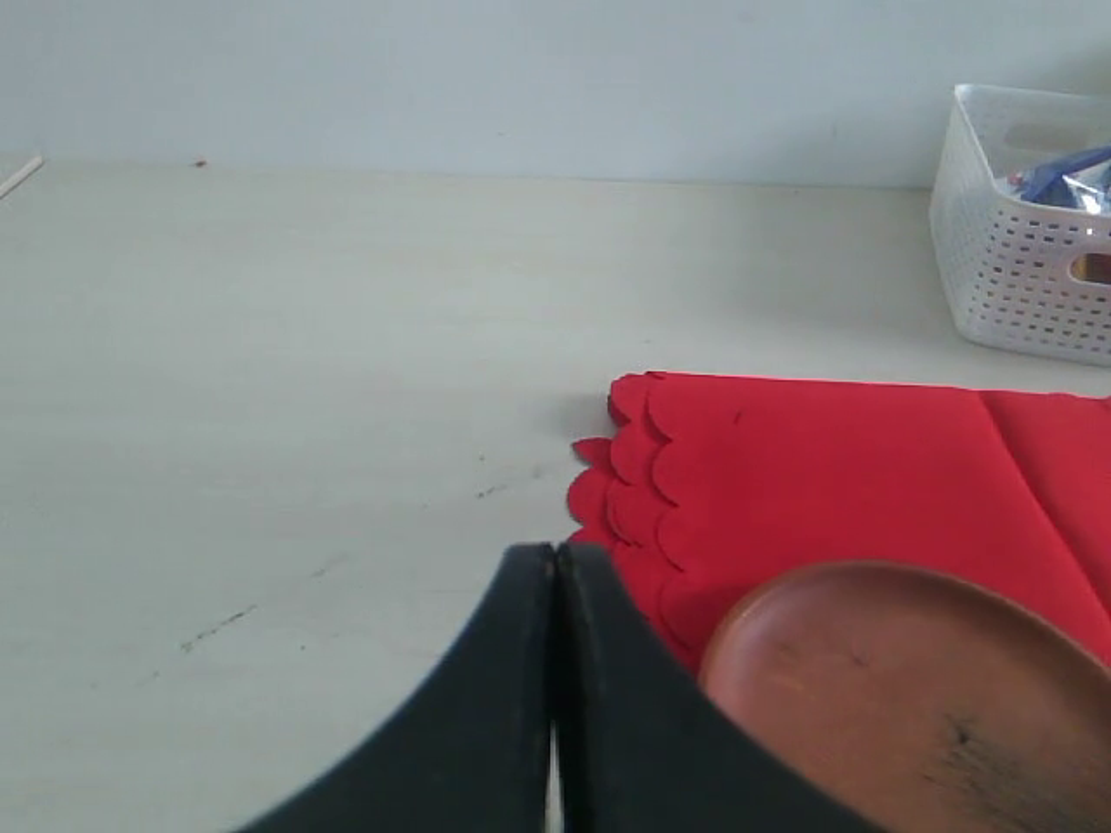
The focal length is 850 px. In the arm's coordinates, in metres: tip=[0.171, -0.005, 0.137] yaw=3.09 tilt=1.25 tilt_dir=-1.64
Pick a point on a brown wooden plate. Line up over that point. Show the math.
Brown wooden plate: at (903, 696)
Going straight down, the gripper lands: below the image
Error right in the image ≈ 0.120 m
Error up in the image ≈ 0.082 m
Image right, in the arm's axes = (cos(yaw), sin(yaw)) = (cos(3.09), sin(3.09)) = (-0.999, 0.052)
Image up, in the arm's axes = (-sin(yaw), cos(yaw)) = (-0.052, -0.999)
Move = error right * image right + error up * image up = 0.120 * (-0.999, 0.052) + 0.082 * (-0.052, -0.999) = (-0.124, -0.076) m
New position = tip + move = (0.171, -0.005) + (-0.124, -0.076) = (0.047, -0.081) m
Length of the move = sqrt((-0.124)^2 + (-0.076)^2) = 0.145 m
Lined up before the move (within 0.02 m)? 0.145 >= 0.02, so no
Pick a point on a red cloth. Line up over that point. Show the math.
Red cloth: at (834, 459)
Going straight down, the gripper lands: below the image
Error right in the image ≈ 0.132 m
Error up in the image ≈ 0.204 m
Image right, in the arm's axes = (cos(yaw), sin(yaw)) = (cos(3.09), sin(3.09)) = (-0.999, 0.052)
Image up, in the arm's axes = (-sin(yaw), cos(yaw)) = (-0.052, -0.999)
Move = error right * image right + error up * image up = 0.132 * (-0.999, 0.052) + 0.204 * (-0.052, -0.999) = (-0.142, -0.197) m
New position = tip + move = (0.171, -0.005) + (-0.142, -0.197) = (0.029, -0.202) m
Length of the move = sqrt((-0.142)^2 + (-0.197)^2) = 0.243 m
Lined up before the move (within 0.02 m)? 0.243 >= 0.02, so no
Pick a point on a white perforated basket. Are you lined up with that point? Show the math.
White perforated basket: at (1025, 228)
Going straight down, the gripper lands: below the image
Error right in the image ≈ 0.240 m
Error up in the image ≈ 0.312 m
Image right, in the arm's axes = (cos(yaw), sin(yaw)) = (cos(3.09), sin(3.09)) = (-0.999, 0.052)
Image up, in the arm's axes = (-sin(yaw), cos(yaw)) = (-0.052, -0.999)
Move = error right * image right + error up * image up = 0.240 * (-0.999, 0.052) + 0.312 * (-0.052, -0.999) = (-0.256, -0.299) m
New position = tip + move = (0.171, -0.005) + (-0.256, -0.299) = (-0.085, -0.304) m
Length of the move = sqrt((-0.256)^2 + (-0.299)^2) = 0.394 m
Lined up (within 0.02 m)? 0.394 >= 0.02, so no
